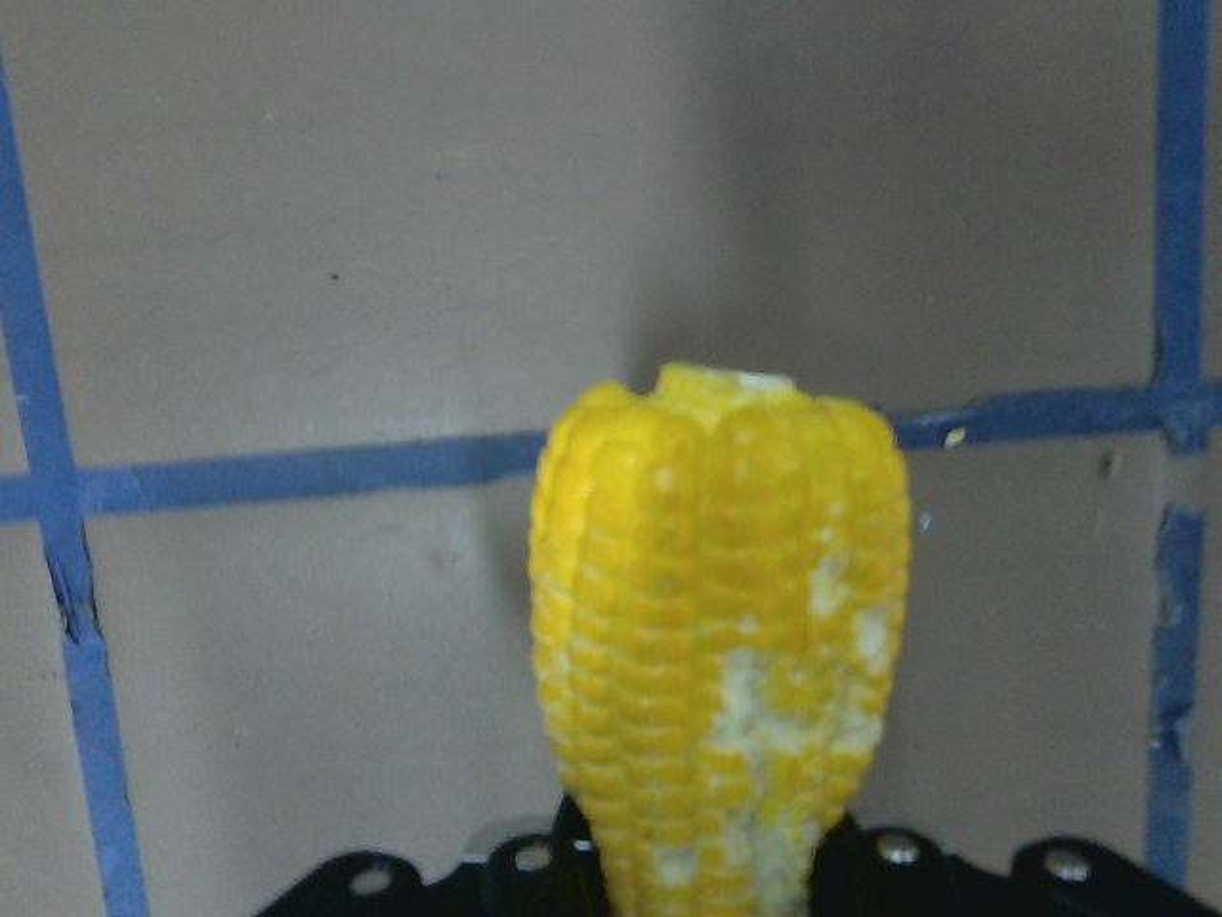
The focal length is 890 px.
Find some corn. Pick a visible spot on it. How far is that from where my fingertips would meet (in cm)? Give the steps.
Where the fingertips would meet: at (684, 779), depth ≈ 16.0 cm
Corn: at (718, 516), depth ≈ 10.4 cm
Ahead = object depth − fingertip depth = 10.4 − 16.0 = -5.6 cm
Right of the fingertips ≈ 0.0 cm
Down from the fingertips ≈ -5.1 cm
Straight-line distance = √(ahead² + right² + down²) = √((-5.6)² + 0.0² + (-5.1)²) = 7.6 cm
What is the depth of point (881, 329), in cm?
18.1
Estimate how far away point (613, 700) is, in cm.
11.0
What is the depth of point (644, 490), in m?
0.105
